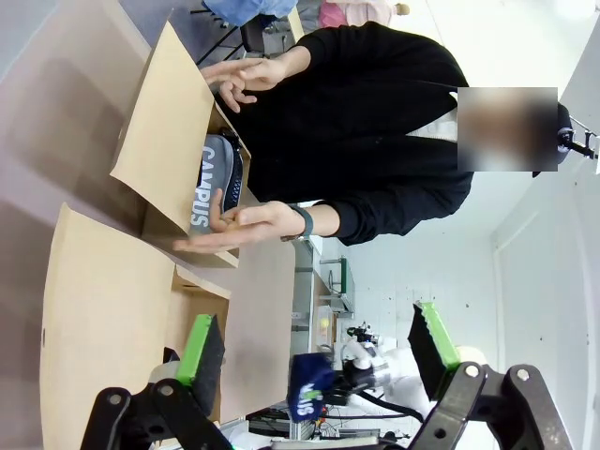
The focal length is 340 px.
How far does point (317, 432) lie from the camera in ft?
7.547

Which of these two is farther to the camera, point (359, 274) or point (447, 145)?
point (359, 274)

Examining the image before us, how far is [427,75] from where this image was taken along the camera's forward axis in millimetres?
671

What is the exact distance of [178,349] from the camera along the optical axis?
54.8 cm

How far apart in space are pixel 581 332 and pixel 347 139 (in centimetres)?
270.1

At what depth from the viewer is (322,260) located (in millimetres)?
2349

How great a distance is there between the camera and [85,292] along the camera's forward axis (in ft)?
0.839

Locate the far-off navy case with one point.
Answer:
(309, 386)

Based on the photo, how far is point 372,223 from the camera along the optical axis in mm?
680

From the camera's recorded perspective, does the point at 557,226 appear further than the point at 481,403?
Yes

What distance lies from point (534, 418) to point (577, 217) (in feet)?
10.309

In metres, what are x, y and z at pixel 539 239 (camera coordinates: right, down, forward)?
(2.382, 0.095, 2.792)

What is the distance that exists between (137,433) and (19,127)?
1.132 ft

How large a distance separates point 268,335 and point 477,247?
3.455 meters

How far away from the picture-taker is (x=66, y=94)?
1.046 feet

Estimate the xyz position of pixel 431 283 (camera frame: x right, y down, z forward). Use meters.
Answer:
(1.491, 0.606, 3.614)

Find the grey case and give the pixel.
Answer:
(214, 183)

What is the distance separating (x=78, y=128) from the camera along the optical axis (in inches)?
13.63

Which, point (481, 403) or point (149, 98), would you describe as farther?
point (149, 98)
